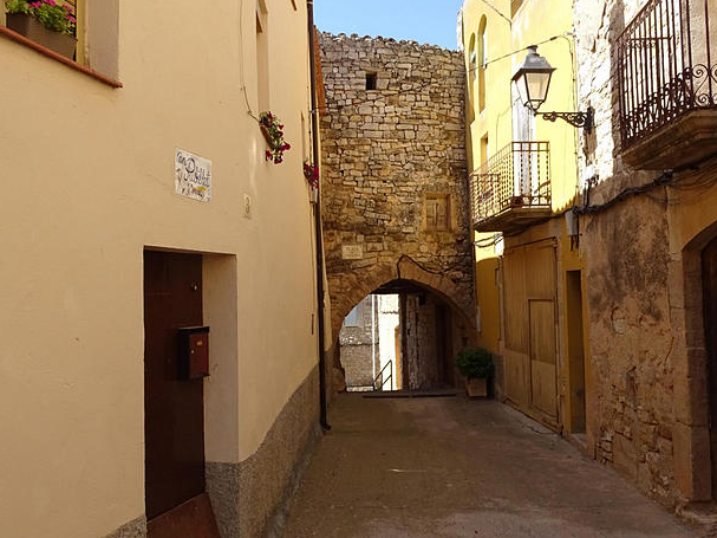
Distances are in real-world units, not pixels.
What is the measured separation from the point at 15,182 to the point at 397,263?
11973 millimetres

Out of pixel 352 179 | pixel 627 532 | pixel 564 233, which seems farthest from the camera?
pixel 352 179

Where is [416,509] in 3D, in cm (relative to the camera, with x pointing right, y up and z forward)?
(51, -210, 598)

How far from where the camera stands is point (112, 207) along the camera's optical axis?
289 cm

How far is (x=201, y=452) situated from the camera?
4097mm

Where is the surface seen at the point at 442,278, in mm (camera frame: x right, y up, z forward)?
(1753, -196, 14198)

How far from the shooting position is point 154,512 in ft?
11.7

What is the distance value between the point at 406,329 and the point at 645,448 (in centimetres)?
1690

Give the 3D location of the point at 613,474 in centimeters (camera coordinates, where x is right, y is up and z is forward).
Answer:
(261, -210, 694)

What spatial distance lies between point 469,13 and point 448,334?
311 inches

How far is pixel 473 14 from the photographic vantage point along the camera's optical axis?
45.8ft

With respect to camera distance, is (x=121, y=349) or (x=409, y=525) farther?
(x=409, y=525)

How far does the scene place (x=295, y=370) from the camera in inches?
284

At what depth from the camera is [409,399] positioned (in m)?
13.3

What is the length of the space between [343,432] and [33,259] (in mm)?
7774

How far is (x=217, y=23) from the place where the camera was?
13.3ft

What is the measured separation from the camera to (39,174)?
2450 millimetres

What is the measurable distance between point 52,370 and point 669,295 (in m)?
4.89

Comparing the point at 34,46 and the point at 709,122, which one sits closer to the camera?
the point at 34,46

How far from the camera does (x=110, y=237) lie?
9.42 feet

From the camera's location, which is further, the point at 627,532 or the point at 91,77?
the point at 627,532

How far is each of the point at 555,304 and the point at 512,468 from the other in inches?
104

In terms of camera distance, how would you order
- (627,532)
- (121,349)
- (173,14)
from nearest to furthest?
(121,349) < (173,14) < (627,532)
